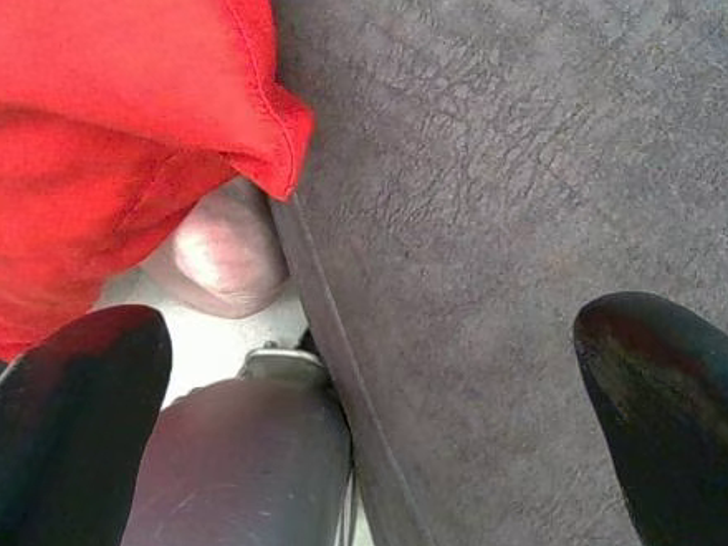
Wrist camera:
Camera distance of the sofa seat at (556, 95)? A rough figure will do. 18 cm
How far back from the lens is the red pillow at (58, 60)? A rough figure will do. 17 cm
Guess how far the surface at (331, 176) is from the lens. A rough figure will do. 20 cm
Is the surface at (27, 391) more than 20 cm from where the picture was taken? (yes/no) No
